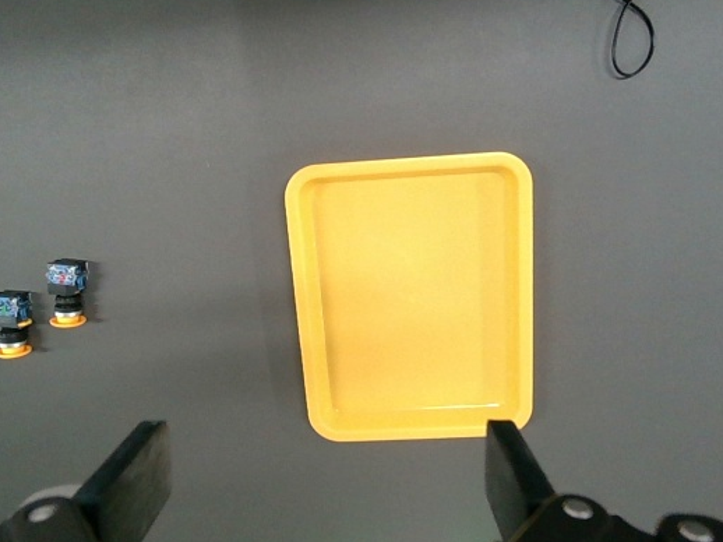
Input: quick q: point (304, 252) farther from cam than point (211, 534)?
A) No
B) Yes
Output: A) No
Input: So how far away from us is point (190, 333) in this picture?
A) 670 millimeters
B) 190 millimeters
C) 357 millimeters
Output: A) 670 millimeters
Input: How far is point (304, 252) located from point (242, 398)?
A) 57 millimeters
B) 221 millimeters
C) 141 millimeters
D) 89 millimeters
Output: B) 221 millimeters
